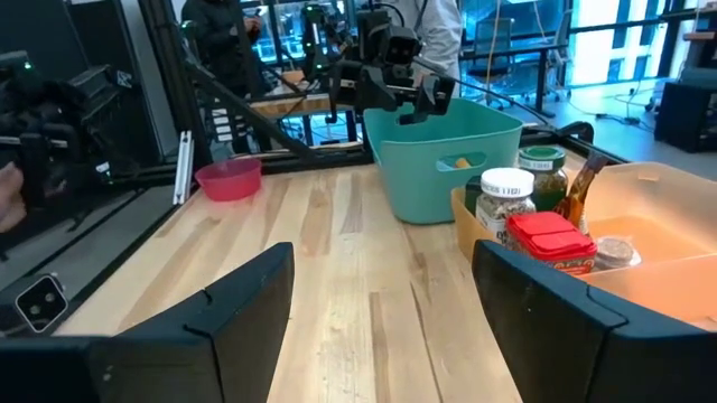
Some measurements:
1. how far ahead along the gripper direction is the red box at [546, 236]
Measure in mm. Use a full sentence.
The approach-axis offset between the TCP and the red box at [546, 236] is 153 mm.
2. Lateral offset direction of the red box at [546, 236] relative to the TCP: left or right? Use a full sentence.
To line up with the red box at [546, 236], the gripper must shift right.
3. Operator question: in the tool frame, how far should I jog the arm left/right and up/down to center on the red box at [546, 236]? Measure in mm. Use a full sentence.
The in-plane displacement from the gripper axis to the red box at [546, 236] amounts to 134 mm right and 68 mm down.
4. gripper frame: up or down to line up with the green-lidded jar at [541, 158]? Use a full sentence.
In the gripper's own frame, the vertical direction toward the green-lidded jar at [541, 158] is down.
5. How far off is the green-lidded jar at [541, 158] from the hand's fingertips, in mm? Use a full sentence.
The gap from the gripper tips to the green-lidded jar at [541, 158] is around 317 mm.
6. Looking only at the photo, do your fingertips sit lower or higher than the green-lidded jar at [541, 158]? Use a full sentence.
The fingertips are lower in the photo.
